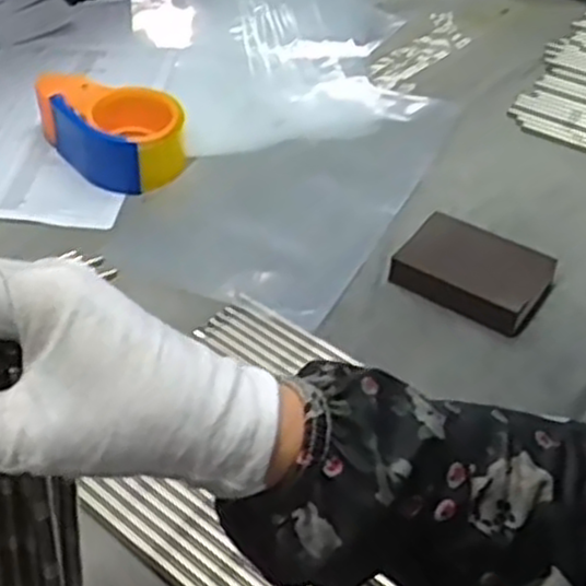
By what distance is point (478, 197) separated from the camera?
2.276 ft

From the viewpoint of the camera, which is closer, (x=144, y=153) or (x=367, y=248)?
(x=367, y=248)

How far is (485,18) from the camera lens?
97.9 centimetres

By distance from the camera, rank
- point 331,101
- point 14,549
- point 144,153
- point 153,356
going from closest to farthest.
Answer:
1. point 153,356
2. point 14,549
3. point 144,153
4. point 331,101

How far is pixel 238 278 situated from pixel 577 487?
351mm

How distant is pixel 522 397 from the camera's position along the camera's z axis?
559mm

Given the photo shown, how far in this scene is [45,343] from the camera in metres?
0.24

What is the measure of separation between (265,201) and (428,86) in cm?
26.8

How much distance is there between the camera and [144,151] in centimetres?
70.8

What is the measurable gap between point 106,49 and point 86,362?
2.331ft

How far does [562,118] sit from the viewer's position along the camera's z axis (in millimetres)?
803

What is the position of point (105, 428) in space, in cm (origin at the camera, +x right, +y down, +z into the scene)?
(-5.6, 4.0, 23.8)

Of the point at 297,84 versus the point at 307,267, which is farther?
the point at 297,84

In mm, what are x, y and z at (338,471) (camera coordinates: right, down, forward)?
(14, 59, 274)

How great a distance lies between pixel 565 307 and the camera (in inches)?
24.55

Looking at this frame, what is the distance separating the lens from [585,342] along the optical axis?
0.61 metres

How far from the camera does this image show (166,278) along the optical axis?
2.025ft

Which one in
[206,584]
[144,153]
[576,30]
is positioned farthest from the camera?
[576,30]

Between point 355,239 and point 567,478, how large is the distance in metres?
0.35

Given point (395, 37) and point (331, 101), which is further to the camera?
point (395, 37)

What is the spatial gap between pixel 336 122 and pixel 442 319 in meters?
0.26

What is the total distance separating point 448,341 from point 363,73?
14.93 inches

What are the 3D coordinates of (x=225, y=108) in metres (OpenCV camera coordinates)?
(-0.068, -0.185, 0.803)
